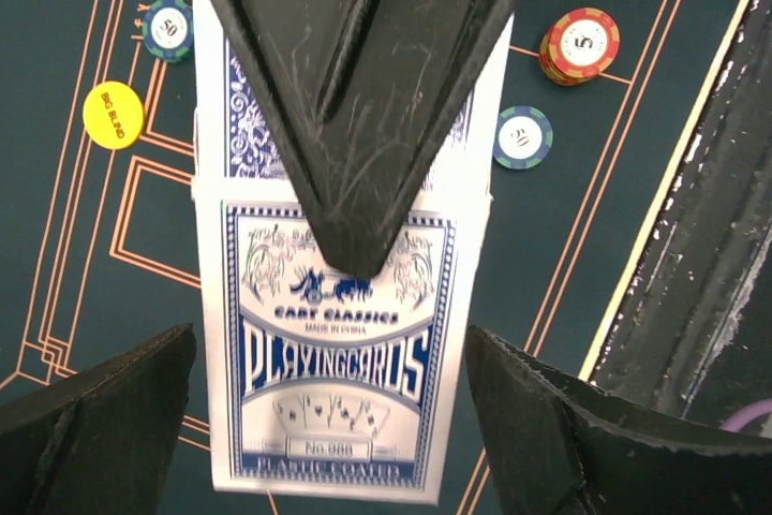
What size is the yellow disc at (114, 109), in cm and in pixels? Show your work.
Real size ~ 5.0 cm
Edges: (114, 81), (114, 150)
Size in pixels = 150 - 81 = 69 px
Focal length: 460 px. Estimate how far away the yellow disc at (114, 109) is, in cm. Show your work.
Depth = focal length * real size / size in pixels = 460 * 5.0 / 69 = 33.3 cm
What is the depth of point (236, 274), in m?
0.107
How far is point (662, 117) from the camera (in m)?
0.289
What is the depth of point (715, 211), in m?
0.290
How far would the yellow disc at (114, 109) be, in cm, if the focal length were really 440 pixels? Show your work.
Depth = focal length * real size / size in pixels = 440 * 5.0 / 69 = 31.9 cm
